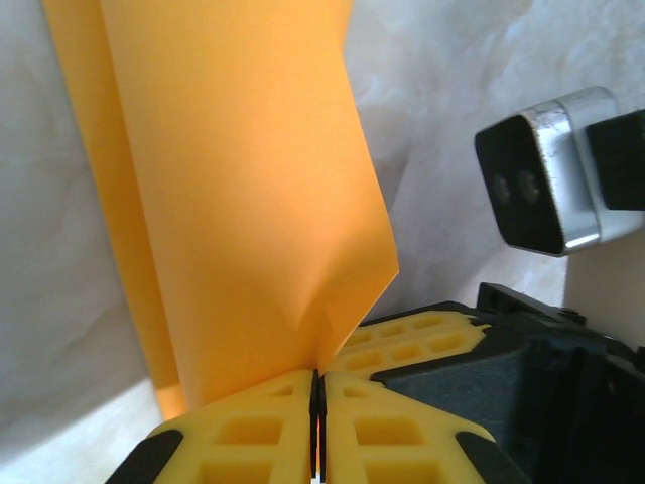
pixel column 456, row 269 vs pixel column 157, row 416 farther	pixel column 456, row 269
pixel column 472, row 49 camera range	5.9 inches
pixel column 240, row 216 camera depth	3.5 inches
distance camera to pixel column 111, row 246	3.3 inches
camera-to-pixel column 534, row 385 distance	3.8 inches
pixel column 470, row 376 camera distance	3.7 inches
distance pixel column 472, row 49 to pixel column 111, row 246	5.6 inches
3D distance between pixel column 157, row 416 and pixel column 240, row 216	2.3 inches
